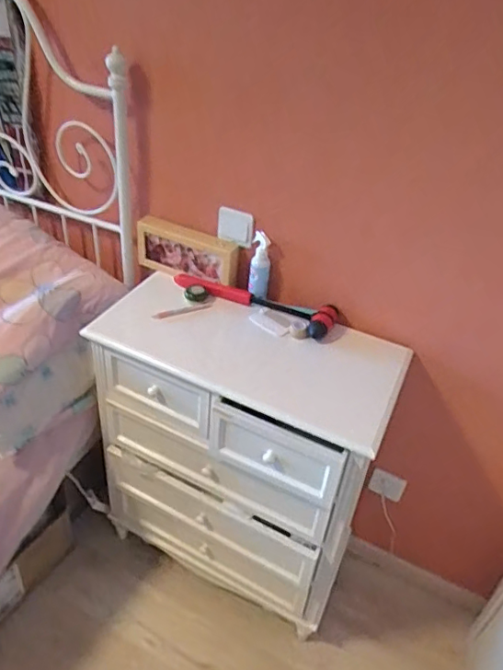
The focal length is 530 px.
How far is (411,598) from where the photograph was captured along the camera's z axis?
1561mm

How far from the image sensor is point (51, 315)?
48.10 inches

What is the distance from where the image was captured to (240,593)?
4.887ft

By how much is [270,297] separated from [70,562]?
3.119ft

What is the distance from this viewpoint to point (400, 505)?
1457 millimetres

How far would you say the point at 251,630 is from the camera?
1467 millimetres

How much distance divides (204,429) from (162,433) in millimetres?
133

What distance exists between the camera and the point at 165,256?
1.29 metres

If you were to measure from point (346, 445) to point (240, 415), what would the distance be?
0.666 ft

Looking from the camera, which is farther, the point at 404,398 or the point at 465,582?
the point at 465,582

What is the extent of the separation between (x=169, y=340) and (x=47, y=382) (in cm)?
33.0

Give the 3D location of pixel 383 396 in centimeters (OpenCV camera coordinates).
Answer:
(25.6, 11.7, 105.3)

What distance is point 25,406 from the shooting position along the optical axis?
3.783 feet

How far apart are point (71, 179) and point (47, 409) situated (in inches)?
22.96

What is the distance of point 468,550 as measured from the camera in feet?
4.78

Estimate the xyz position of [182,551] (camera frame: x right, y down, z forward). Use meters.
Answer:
(-0.186, 0.577, 1.472)

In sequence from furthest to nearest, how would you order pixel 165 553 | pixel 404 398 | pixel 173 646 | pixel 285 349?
pixel 165 553 > pixel 173 646 > pixel 404 398 > pixel 285 349

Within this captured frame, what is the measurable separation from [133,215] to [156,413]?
495 millimetres

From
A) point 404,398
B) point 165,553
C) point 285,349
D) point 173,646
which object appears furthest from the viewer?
point 165,553

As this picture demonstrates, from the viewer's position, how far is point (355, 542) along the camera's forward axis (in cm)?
163.0

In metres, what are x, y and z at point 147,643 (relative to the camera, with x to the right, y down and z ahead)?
(-0.269, 0.790, 1.430)

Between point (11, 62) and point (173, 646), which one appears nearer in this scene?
point (11, 62)

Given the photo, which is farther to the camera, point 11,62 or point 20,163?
point 20,163
